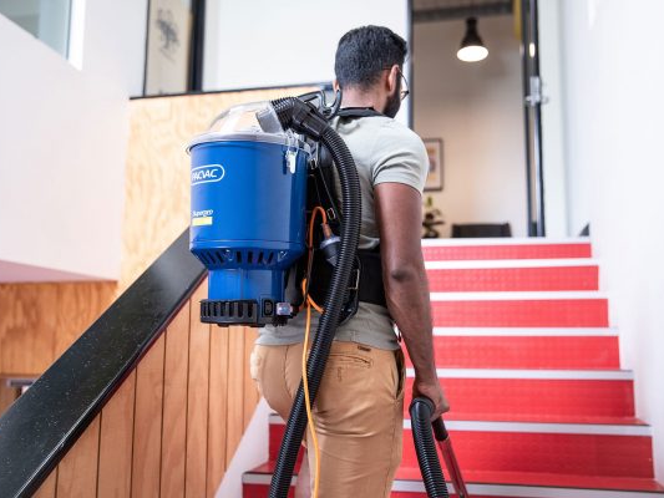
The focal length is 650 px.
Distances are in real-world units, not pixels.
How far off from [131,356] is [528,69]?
3.91 metres

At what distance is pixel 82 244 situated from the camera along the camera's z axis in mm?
3397

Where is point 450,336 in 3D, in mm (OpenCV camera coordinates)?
(466, 346, 2547)

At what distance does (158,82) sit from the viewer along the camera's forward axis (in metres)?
4.22

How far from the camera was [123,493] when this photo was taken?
1.41 metres

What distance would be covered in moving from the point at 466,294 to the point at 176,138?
199 centimetres

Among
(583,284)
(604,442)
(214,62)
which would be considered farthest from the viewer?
(214,62)

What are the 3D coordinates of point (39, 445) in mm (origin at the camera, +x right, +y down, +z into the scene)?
(-517, 347, 1147)

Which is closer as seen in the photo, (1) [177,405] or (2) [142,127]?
(1) [177,405]

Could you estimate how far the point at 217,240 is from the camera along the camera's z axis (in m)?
1.01

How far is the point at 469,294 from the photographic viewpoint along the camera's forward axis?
2777 mm

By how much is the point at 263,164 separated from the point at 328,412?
42 centimetres

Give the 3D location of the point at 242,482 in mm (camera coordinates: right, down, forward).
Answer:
(-277, 722, 2003)

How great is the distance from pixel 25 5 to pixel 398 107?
2655 mm

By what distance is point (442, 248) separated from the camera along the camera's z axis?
319 cm

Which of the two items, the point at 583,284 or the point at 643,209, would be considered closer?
the point at 643,209

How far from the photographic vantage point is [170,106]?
12.6 ft

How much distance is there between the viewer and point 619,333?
2462 mm

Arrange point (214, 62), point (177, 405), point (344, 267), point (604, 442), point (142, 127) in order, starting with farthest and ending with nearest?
point (214, 62), point (142, 127), point (604, 442), point (177, 405), point (344, 267)

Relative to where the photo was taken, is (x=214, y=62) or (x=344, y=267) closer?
(x=344, y=267)

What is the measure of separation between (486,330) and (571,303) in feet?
1.43

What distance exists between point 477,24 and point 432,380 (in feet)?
21.9

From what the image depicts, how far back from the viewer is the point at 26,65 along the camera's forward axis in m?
2.97
